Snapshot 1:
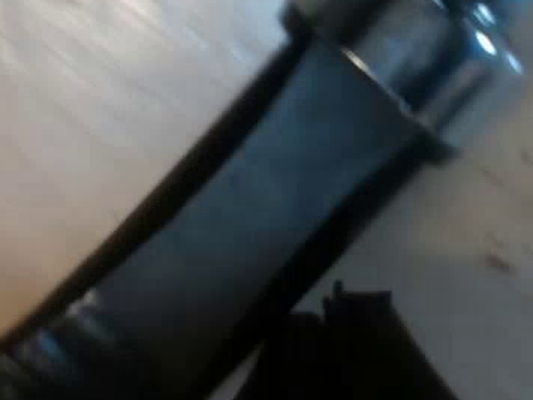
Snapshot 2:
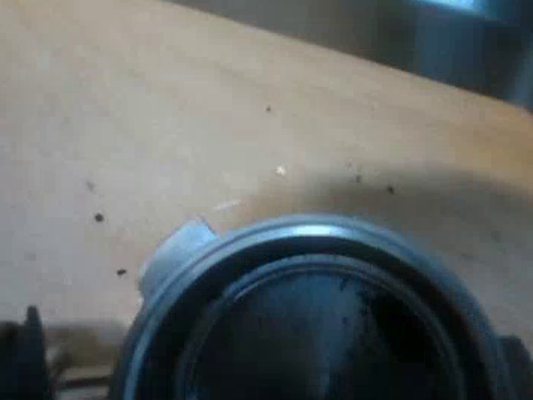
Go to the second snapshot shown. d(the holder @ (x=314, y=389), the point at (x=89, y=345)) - 52 millimetres
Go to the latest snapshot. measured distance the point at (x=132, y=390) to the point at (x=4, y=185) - 65 millimetres
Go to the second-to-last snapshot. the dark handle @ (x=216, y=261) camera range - 103 millimetres
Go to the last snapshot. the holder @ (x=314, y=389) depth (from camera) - 149 millimetres
